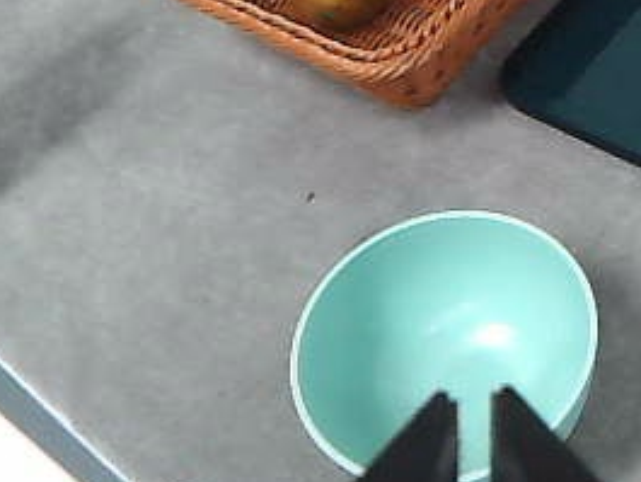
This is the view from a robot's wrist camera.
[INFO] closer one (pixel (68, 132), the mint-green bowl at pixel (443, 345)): the mint-green bowl at pixel (443, 345)
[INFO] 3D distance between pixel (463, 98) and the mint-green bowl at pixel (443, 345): 153 mm
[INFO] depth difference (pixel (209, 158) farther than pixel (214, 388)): 88 mm
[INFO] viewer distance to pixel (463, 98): 560 mm
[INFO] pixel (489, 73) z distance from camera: 564 mm
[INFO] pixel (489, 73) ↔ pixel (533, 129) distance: 49 mm
